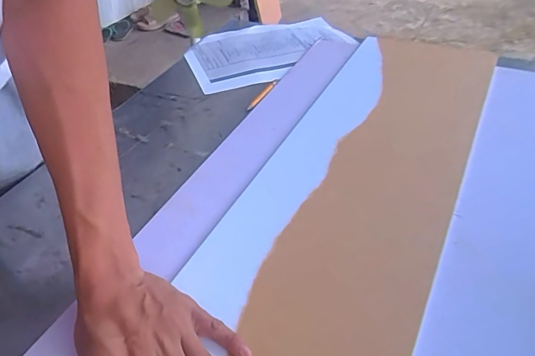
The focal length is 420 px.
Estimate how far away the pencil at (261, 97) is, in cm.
61.2
